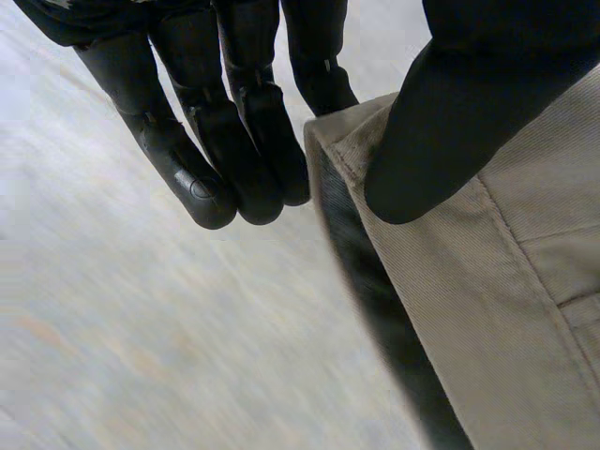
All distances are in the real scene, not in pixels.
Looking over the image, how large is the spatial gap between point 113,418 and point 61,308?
178 millimetres

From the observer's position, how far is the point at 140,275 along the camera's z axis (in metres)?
0.563

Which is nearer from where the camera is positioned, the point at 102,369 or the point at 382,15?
the point at 102,369

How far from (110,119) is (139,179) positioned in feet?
0.384

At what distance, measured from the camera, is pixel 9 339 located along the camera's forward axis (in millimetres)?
528

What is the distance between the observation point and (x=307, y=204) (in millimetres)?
610

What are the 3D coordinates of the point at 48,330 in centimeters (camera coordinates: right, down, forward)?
(-37.1, 15.0, 53.5)

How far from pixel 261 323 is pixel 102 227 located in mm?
290

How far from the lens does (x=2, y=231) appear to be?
0.557 meters

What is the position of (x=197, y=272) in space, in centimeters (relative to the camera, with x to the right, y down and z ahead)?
(-16.1, 6.9, 57.2)

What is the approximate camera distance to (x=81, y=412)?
0.517 meters

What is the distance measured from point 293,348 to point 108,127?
0.467 m

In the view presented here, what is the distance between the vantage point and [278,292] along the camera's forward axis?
0.577m

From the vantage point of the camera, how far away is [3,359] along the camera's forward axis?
20.54 inches

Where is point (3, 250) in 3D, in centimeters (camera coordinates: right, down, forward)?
(-45.0, 3.4, 55.1)

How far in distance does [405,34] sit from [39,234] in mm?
723

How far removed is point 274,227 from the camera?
597mm

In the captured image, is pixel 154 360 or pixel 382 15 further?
pixel 382 15

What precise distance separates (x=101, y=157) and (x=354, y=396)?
551 mm

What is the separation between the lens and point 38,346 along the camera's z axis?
1.737 ft

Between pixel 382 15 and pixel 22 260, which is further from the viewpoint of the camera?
pixel 382 15
